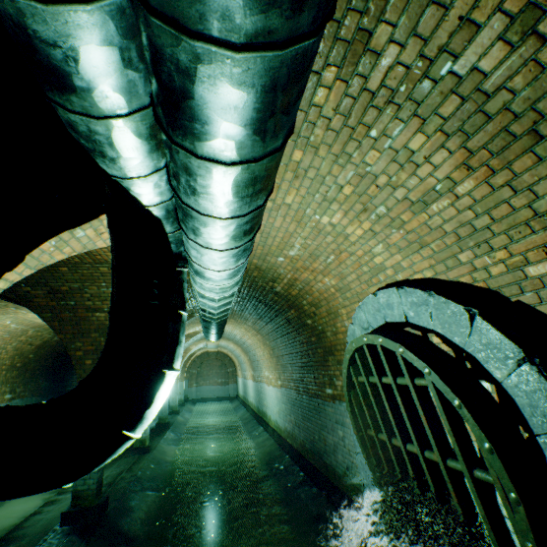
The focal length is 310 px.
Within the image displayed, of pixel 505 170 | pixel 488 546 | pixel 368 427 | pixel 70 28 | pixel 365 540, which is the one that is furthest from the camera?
pixel 365 540

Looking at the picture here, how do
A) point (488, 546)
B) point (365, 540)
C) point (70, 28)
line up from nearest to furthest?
point (70, 28) → point (488, 546) → point (365, 540)

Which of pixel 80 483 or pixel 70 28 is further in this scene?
pixel 80 483

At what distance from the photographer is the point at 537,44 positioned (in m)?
1.54

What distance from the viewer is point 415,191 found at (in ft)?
8.44

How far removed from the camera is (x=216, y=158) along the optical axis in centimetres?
131

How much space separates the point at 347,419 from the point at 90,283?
5261 mm

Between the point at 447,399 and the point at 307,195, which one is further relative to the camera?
the point at 307,195

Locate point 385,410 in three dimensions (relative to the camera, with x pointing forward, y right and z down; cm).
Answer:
(375, 133, 164)

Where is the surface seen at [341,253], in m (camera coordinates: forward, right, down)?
(3.94, 0.84, -0.24)

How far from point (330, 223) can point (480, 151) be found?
1.68 meters

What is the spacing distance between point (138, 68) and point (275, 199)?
2.20 m

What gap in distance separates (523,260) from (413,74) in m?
1.46

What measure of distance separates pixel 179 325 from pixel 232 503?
269 inches

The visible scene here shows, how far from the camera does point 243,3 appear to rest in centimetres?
76

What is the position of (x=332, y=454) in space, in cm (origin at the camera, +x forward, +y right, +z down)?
(641, 120, 372)

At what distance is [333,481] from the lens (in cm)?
636

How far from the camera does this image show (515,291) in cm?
239

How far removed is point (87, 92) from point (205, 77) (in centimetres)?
75

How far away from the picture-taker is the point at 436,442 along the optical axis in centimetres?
285

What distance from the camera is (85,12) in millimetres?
1091

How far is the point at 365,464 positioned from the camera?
14.5 ft

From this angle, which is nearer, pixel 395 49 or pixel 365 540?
pixel 395 49
